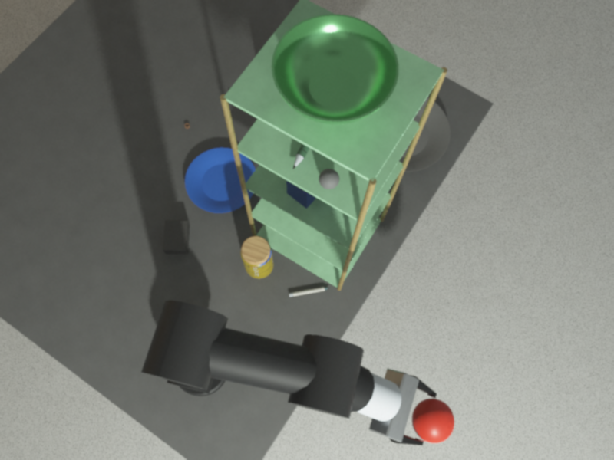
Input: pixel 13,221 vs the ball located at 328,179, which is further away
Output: pixel 13,221
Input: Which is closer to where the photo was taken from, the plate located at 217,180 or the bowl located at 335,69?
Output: the bowl
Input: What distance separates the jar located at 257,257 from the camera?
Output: 1.23 m
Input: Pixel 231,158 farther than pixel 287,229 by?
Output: 0.22 m
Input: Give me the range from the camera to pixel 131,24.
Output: 1.59 m
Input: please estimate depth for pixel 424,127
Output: 1.49 m
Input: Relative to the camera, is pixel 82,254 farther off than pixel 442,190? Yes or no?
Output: no
